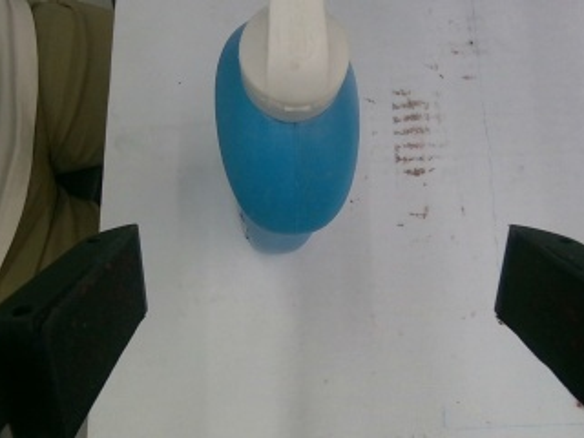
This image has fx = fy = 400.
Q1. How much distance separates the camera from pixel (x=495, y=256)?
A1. Roughly 12 in.

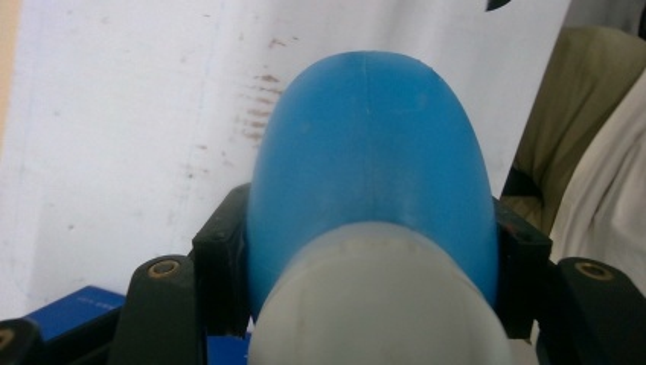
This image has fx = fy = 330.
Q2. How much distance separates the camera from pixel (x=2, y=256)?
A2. Roughly 14 in.

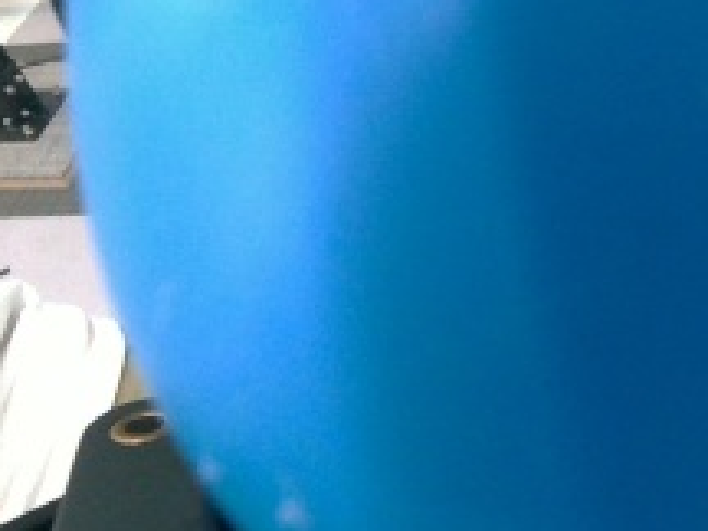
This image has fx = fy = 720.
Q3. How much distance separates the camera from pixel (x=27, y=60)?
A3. Roughly 72 in.

